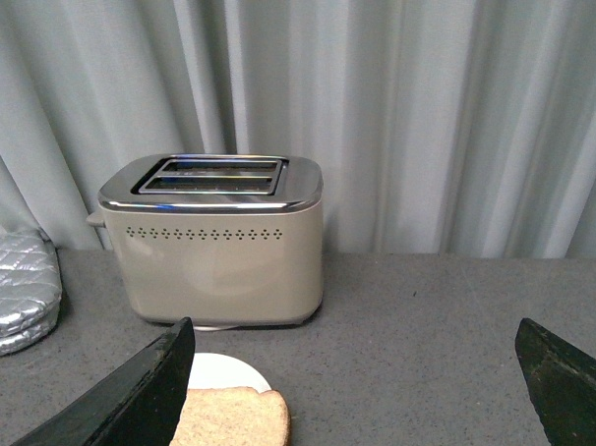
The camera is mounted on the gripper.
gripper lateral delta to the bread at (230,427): 8.7 centimeters left
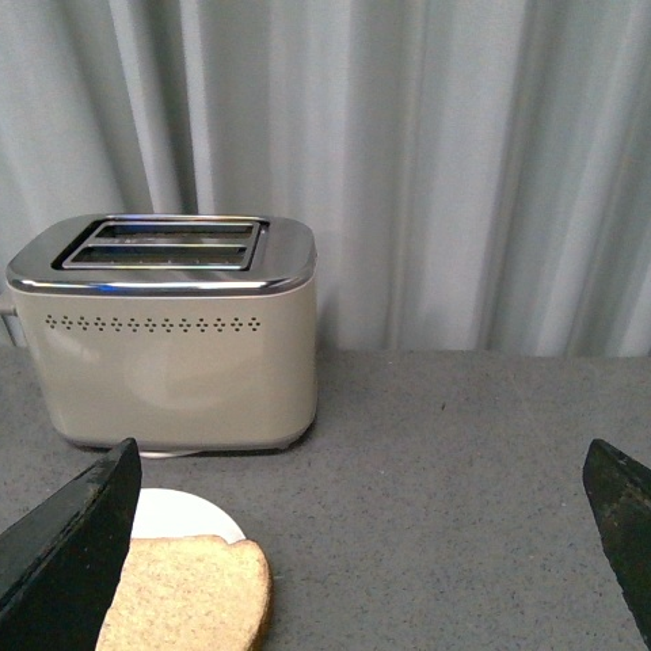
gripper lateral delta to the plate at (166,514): 12.3 centimeters left
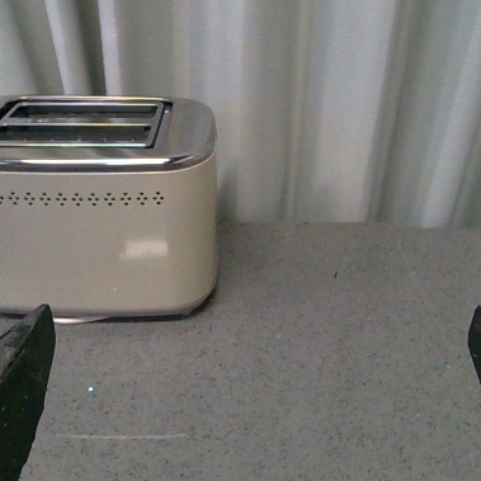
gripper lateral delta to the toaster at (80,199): 11.7 centimeters left
